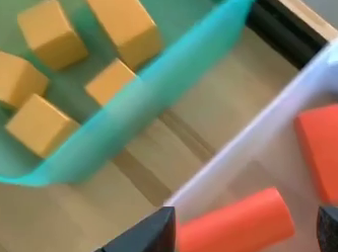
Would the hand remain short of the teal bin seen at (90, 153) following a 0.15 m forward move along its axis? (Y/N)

N.

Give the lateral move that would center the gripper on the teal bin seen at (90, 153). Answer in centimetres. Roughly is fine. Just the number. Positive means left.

9

